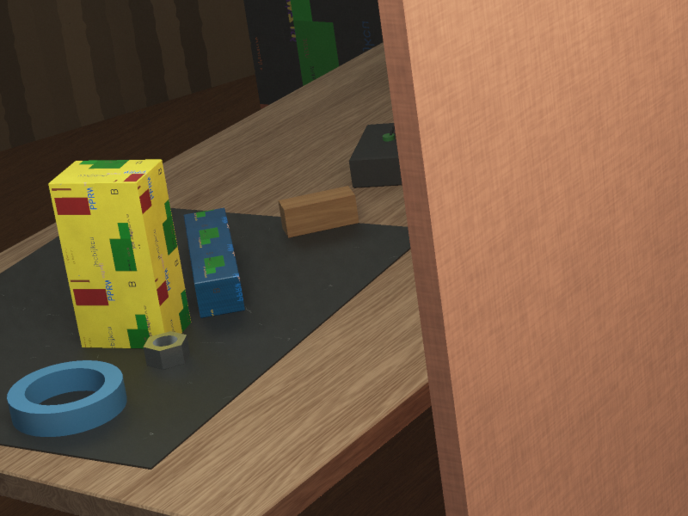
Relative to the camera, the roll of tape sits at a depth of 1.8 meters.
